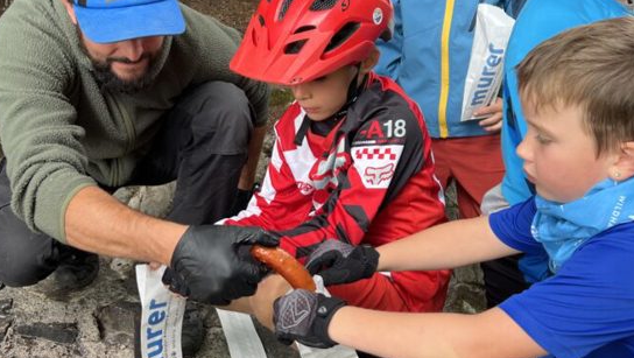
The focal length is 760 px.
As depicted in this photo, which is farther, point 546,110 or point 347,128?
point 347,128

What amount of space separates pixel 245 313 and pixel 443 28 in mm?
1697

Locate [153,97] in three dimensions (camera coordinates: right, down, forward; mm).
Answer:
(-729, -363, 3328)

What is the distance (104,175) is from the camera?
3408 millimetres

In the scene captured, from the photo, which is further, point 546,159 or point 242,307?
point 242,307

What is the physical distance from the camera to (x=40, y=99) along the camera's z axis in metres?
2.69

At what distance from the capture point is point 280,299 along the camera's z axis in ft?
6.93

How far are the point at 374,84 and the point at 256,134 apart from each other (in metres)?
1.04

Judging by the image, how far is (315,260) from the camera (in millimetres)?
2429

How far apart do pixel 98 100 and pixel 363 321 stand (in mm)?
1629

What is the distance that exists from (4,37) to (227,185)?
1130mm

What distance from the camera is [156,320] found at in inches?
94.3

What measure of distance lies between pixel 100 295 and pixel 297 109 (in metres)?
1.15

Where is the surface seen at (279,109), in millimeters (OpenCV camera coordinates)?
(-291, -534, 5783)

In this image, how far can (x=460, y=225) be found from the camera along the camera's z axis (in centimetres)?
261

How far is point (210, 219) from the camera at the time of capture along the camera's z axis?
134 inches

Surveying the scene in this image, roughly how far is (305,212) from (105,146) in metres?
0.95

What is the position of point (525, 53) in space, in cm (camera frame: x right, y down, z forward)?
(76, -46, 283)

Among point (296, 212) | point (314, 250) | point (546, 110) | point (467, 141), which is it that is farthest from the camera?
point (467, 141)

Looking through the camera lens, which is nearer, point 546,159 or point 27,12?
point 546,159

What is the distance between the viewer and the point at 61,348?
2887mm

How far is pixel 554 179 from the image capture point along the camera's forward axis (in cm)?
209

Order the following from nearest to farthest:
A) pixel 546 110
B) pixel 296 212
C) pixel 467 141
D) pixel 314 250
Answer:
pixel 546 110, pixel 314 250, pixel 296 212, pixel 467 141
